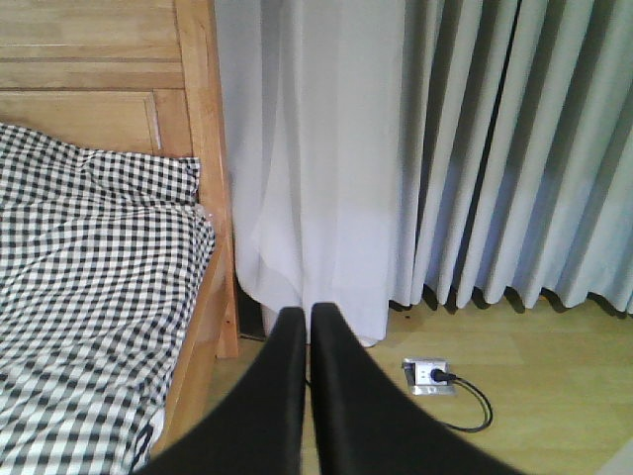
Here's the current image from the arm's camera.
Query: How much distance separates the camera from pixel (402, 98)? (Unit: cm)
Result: 117.8
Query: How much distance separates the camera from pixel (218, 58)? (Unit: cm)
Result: 100.8
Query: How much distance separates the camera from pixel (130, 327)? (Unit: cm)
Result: 71.1
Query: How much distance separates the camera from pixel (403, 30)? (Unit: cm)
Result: 104.7
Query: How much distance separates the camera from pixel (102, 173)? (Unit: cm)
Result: 101.4
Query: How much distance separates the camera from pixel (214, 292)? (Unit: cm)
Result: 104.1
